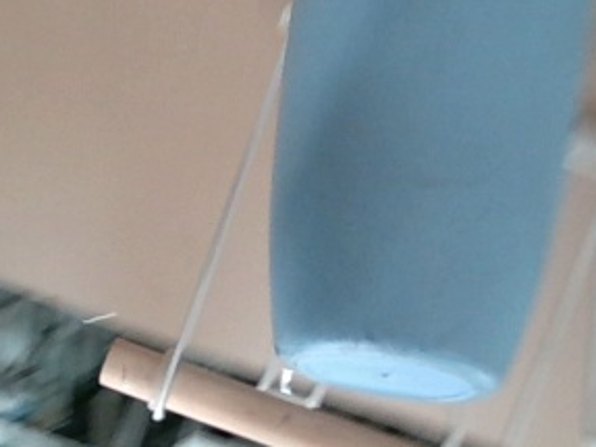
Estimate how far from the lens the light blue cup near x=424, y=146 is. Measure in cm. 16.8 cm.
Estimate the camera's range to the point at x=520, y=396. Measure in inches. 27.5 in.
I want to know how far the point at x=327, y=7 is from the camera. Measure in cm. 19.7 cm.
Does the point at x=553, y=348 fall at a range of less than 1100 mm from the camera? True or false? True.
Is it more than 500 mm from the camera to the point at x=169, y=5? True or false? False.
